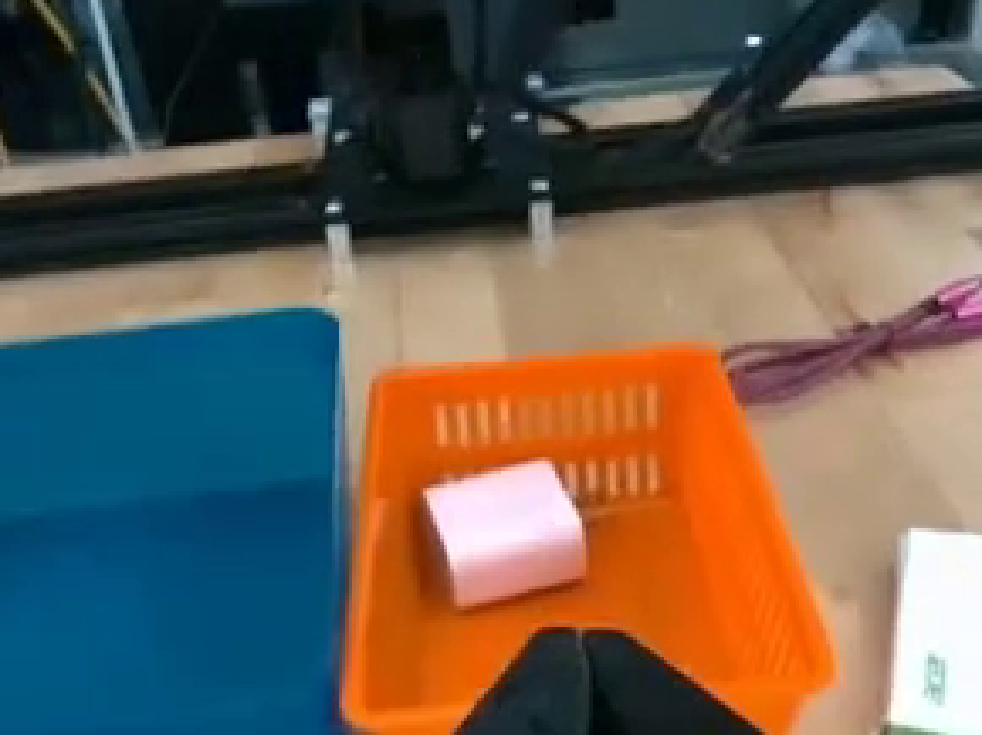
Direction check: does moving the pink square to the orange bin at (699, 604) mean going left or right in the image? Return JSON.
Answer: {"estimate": "right"}
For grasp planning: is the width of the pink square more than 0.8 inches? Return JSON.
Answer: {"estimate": true}
